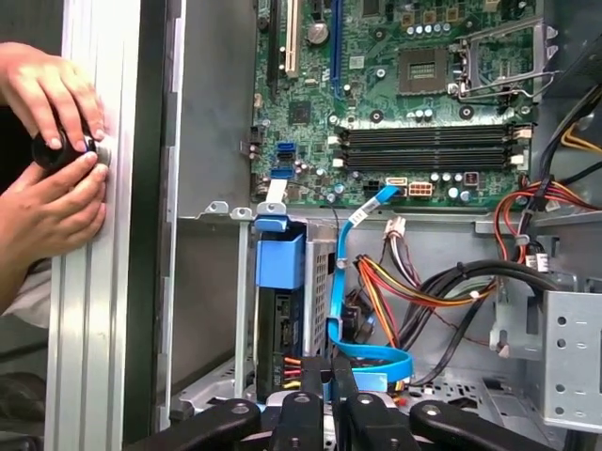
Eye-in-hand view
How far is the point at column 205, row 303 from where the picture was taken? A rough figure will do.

29 cm

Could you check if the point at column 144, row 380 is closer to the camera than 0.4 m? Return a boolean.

true

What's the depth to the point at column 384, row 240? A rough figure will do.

33 cm

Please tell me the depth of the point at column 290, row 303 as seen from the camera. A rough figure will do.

21 cm

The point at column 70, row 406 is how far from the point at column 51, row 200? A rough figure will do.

25 cm

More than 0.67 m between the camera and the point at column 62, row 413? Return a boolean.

false

